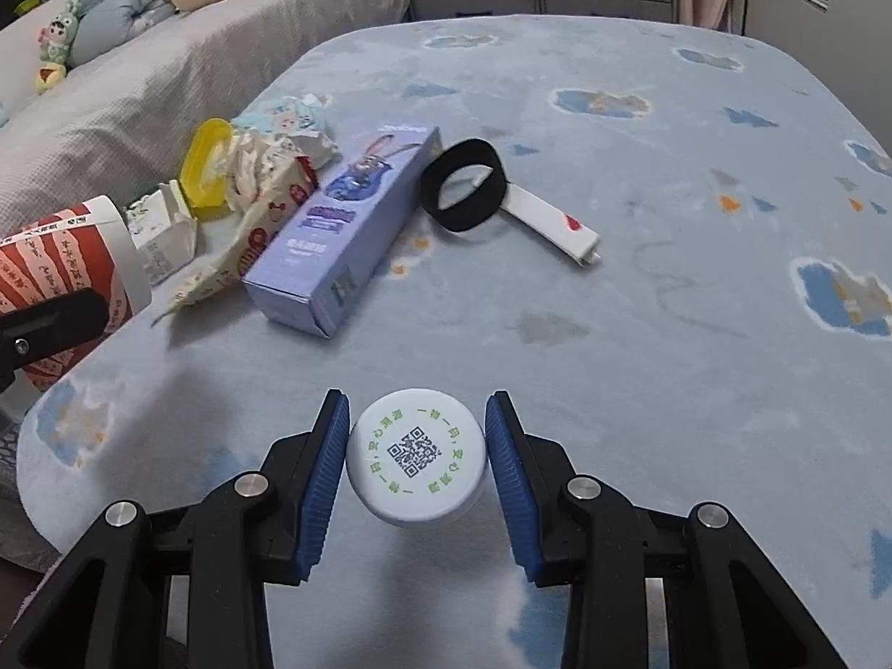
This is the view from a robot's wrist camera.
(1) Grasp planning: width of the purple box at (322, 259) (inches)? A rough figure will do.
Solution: About 2 in across.
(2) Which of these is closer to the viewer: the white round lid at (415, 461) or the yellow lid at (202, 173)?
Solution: Looks like the white round lid.
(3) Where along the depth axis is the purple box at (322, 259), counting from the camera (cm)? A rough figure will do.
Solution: Its depth is about 20 cm.
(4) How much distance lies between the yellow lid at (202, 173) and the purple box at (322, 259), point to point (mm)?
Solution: About 206 mm.
